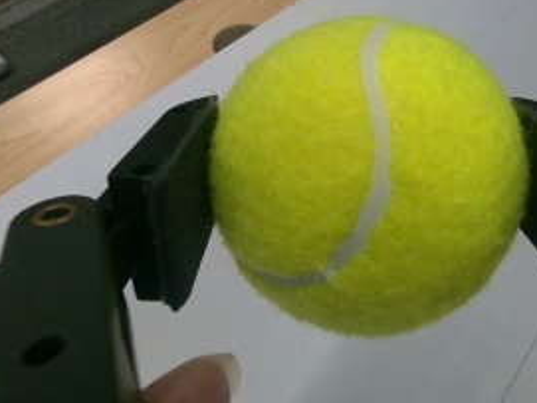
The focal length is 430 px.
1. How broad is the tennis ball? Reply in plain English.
Roughly 0.068 m.
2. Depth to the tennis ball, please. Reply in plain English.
0.078 m.
